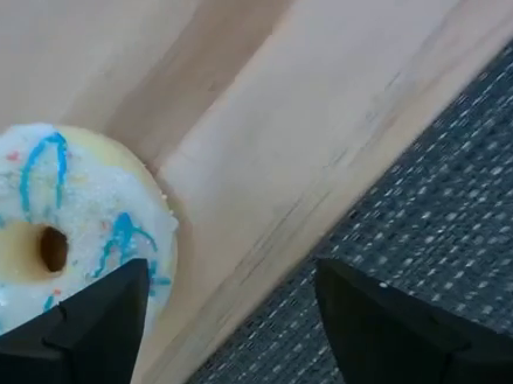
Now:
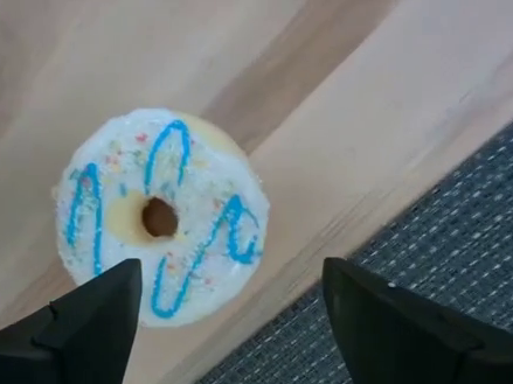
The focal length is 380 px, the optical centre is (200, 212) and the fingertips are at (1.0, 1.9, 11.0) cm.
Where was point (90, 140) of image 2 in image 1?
out of view
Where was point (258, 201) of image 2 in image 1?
[160, 219]
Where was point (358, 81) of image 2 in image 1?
[270, 78]
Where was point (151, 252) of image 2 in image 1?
[38, 291]
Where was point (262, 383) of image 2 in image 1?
out of view
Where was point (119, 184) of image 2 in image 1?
out of view
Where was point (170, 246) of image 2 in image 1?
[57, 282]
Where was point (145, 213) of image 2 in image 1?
[44, 245]
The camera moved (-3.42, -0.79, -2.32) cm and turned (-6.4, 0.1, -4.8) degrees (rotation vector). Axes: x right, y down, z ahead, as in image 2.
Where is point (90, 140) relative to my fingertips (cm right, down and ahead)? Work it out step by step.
Match in image 1: out of view, so can't triangulate
Estimated depth ≈ 14.2 cm
Right of the camera = (x - centre x) · depth / focal length = (90 - 200) · 14.2 / 380 = -4.1 cm
Down from the camera = (y - centre y) · depth / focal length = (140 - 212) · 14.2 / 380 = -2.7 cm
From the fingertips = (right, down, depth) - fingertips = (-4.1, -2.7, 14.2) - (1.0, 1.9, 11.0) = (-5.1, -4.6, 3.2) cm
Between the fingers? no
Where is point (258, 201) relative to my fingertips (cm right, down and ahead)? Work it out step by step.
Match in image 1: (160, 219)
Lens distortion: small
Without the rotation = (160, 219) rotated by (6.4, -0.1, 4.8) degrees = (160, 173)
Shift in x = 160 - 258 = -98 px
Pixels from centre = 160 - 200 = -40 px
Depth = (focal length · move right - pixels from centre · move ahead) / shift = (380 · (-3.42) - (-40) · (-2.32)) / (-98) = (-1299.6 - 92.8) / (-98) = -1392.4 / (-98) = 14.2 cm
Right of the camera = (x - centre x) · depth / focal length = (258 - 200) · 14.2 / 380 = 2.2 cm
Down from the camera = (y - centre y) · depth / focal length = (201 - 212) · 14.2 / 380 = -0.4 cm
From the fingertips = (right, down, depth) - fingertips = (2.2, -0.4, 14.2) - (1.0, 1.9, 11.0) = (1.2, -2.3, 3.2) cm
Between the fingers? no
